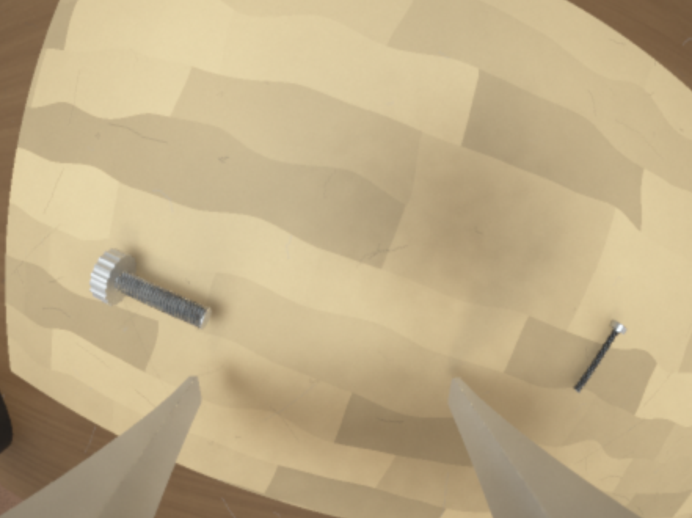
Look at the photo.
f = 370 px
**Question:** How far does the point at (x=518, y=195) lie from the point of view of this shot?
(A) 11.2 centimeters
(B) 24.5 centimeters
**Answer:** (A) 11.2 centimeters

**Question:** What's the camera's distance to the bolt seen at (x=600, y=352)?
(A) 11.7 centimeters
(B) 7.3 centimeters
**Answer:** (A) 11.7 centimeters

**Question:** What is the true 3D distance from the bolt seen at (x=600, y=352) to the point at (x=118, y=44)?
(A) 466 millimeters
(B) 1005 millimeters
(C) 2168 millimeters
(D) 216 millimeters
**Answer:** (D) 216 millimeters

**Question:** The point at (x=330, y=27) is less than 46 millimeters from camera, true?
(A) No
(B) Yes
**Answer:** (A) No

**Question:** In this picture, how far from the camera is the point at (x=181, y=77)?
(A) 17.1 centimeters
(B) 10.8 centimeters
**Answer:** (B) 10.8 centimeters

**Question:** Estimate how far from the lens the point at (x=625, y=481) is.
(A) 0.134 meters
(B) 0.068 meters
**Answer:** (A) 0.134 meters

